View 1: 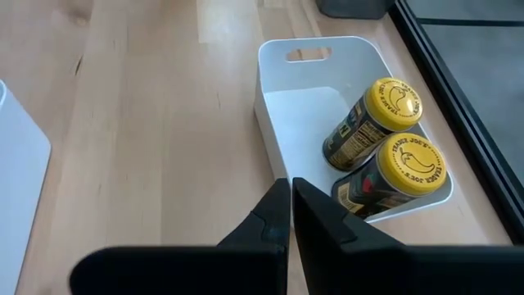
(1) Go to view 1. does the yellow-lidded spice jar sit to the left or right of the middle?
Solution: right
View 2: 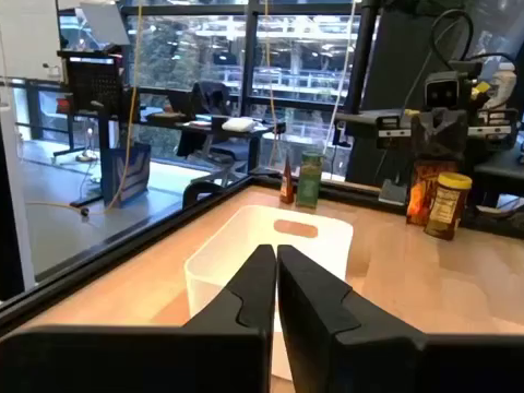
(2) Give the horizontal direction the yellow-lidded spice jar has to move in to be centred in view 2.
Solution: left
